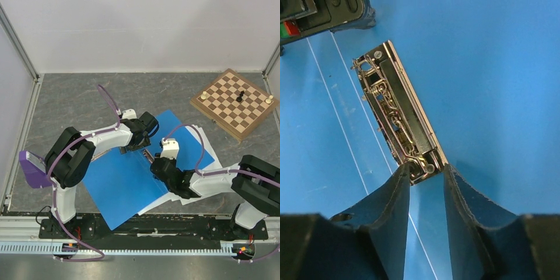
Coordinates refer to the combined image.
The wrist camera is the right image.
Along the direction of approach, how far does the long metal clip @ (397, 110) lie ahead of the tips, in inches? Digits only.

1.6

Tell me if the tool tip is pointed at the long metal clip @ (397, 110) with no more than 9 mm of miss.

no

